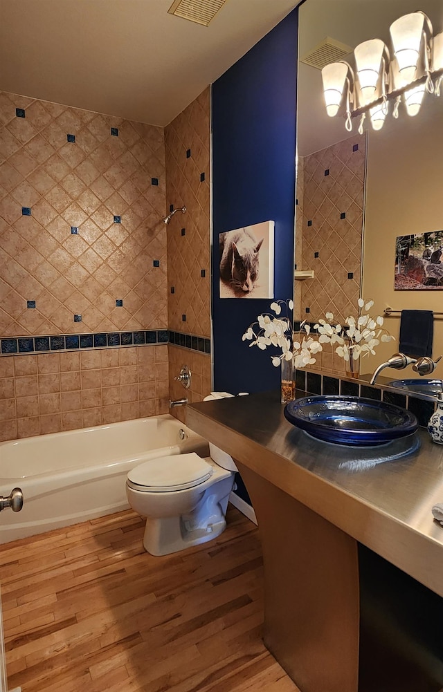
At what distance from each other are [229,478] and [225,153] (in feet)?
6.33

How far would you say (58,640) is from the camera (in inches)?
64.6

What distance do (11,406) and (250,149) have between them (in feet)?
7.53

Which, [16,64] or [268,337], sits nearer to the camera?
[268,337]

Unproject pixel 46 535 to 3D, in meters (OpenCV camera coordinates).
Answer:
(-1.02, 1.11, 2.36)

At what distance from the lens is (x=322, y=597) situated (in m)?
1.25

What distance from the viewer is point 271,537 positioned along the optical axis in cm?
145

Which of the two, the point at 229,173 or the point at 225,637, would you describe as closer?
the point at 225,637

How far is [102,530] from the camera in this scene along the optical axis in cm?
239

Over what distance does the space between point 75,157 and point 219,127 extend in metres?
1.08

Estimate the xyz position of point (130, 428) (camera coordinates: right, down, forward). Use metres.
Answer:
(-0.71, 0.64, 3.14)

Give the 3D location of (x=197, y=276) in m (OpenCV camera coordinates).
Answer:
(-0.17, -0.49, 2.84)

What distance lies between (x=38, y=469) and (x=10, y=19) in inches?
102

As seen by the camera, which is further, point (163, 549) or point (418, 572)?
point (163, 549)

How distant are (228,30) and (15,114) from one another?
1.53 meters

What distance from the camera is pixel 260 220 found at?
7.19 ft

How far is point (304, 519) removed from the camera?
1240mm

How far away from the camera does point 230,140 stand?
94.3 inches

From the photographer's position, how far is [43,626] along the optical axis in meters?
1.71

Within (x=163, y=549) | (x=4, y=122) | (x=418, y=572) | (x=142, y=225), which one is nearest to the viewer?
(x=418, y=572)

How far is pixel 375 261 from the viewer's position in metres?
1.54

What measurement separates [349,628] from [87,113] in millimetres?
3272

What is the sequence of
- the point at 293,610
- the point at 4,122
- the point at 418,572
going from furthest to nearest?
the point at 4,122 → the point at 293,610 → the point at 418,572
